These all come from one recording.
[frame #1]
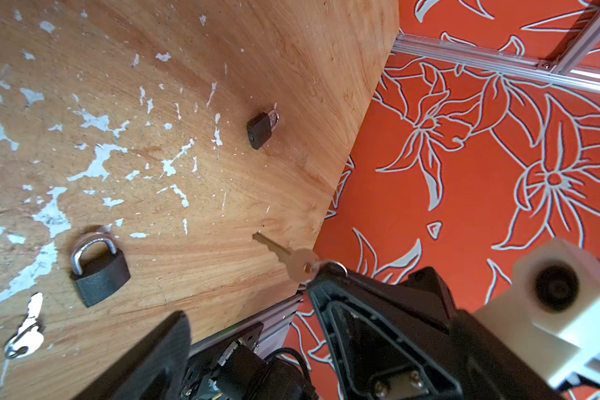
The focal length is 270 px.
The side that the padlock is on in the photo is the left.
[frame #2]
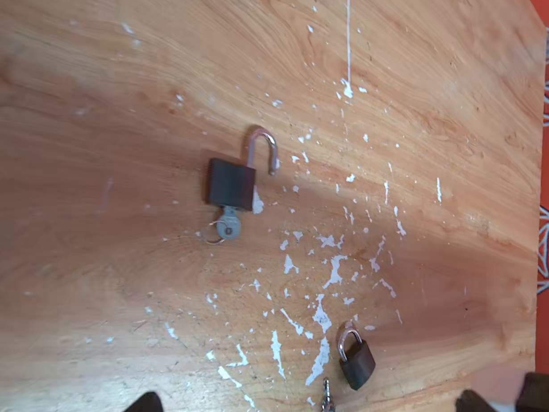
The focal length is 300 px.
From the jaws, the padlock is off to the right as seen in the photo.
